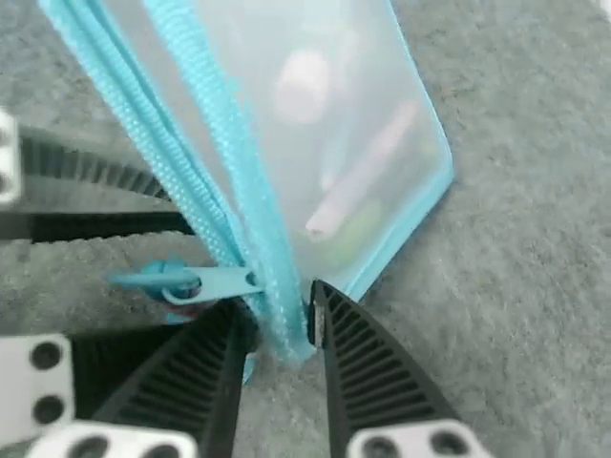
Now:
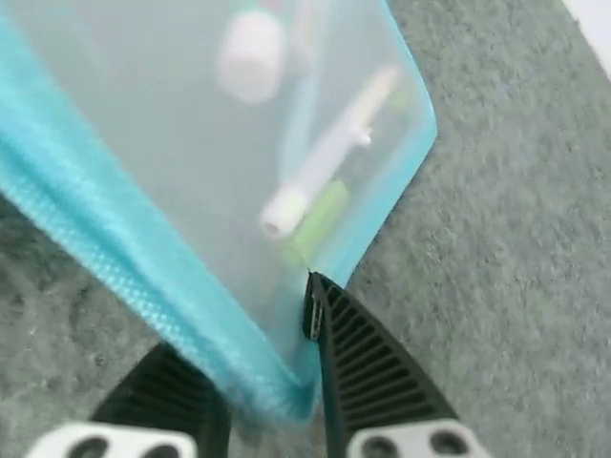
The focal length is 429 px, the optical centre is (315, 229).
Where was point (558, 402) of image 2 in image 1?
out of view
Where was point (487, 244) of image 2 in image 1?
[584, 255]
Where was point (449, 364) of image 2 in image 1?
[563, 357]
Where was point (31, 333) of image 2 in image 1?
hidden
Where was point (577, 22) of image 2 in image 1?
out of view
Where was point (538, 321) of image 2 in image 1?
out of view
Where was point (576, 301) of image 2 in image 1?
out of view
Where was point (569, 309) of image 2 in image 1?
out of view
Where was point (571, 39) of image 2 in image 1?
out of view
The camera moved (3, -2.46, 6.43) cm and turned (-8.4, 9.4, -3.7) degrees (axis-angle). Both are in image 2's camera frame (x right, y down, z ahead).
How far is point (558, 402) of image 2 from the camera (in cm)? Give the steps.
Match in image 1: out of view, so can't triangulate
Depth ≈ 24.3 cm
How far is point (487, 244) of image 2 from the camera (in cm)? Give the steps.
Match in image 1: (584, 255)
Lens distortion: small
With the camera's turn undone = (584, 255) rotated by (8.4, -9.4, 3.7) degrees = (494, 206)
Shift in y = 206 - 244 = -38 px
Pixels from centre = 206 - 229 = -23 px
Depth = (focal length * move down - pixels from centre * move ahead) / shift = (429 * (-2.46) - (-23) * 6.43) / (-38) = (-1055.34 - (-147.89)) / (-38) = -907.45 / (-38) = 23.9 cm
